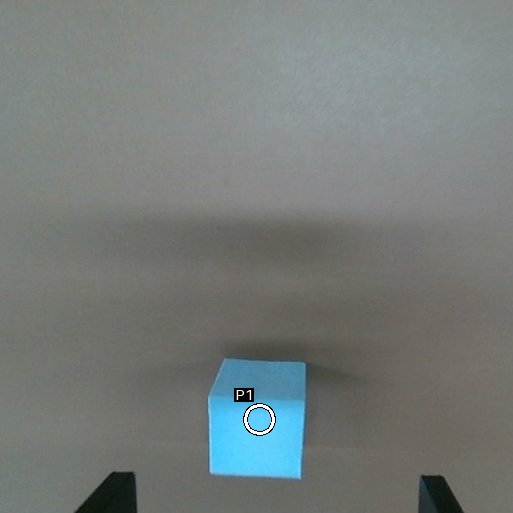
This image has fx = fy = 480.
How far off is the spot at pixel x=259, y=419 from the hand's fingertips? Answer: around 13.7 cm
